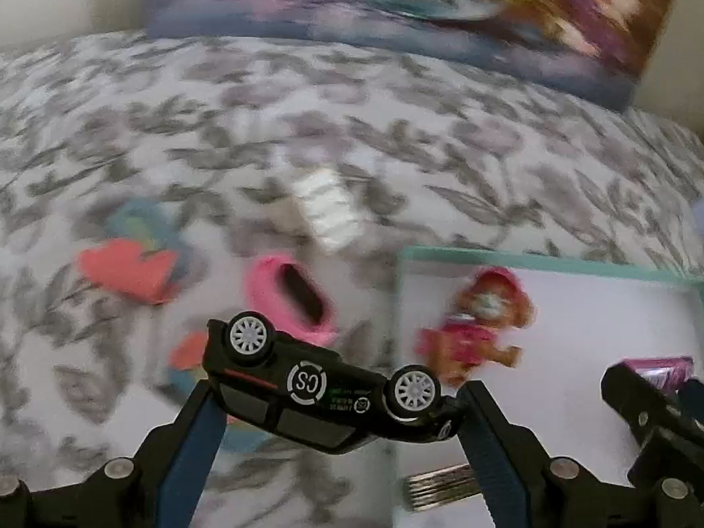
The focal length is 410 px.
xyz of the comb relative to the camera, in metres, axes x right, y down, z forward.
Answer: (0.054, 0.109, 0.192)
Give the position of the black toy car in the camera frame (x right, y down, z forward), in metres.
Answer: (-0.002, 0.025, 0.093)
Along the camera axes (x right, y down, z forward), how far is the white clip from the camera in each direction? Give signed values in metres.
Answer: (-0.004, -0.040, 0.245)
